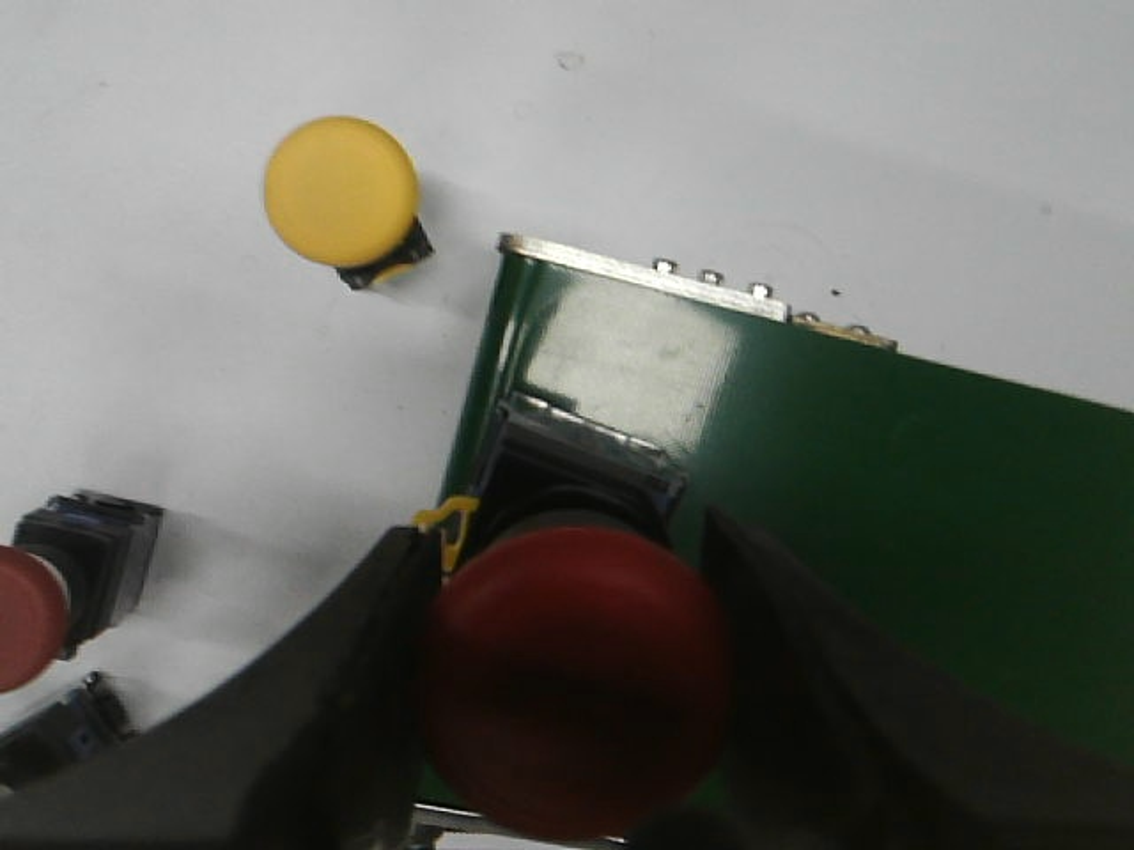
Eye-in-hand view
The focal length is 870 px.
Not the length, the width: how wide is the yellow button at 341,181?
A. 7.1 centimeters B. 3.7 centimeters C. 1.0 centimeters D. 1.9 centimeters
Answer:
B
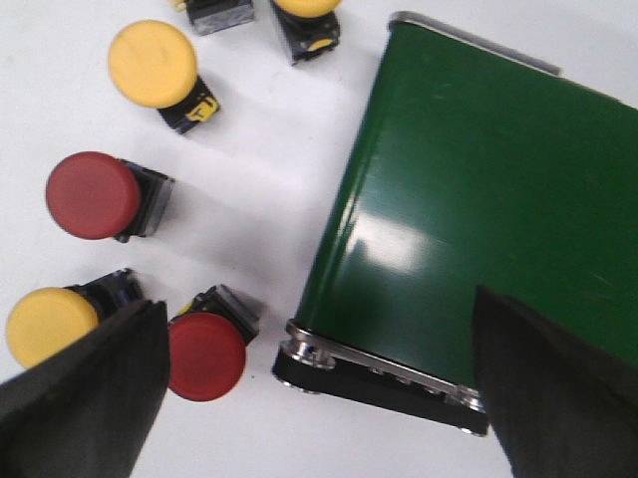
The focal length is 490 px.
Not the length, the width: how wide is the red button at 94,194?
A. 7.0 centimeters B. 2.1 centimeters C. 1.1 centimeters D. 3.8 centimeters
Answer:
D
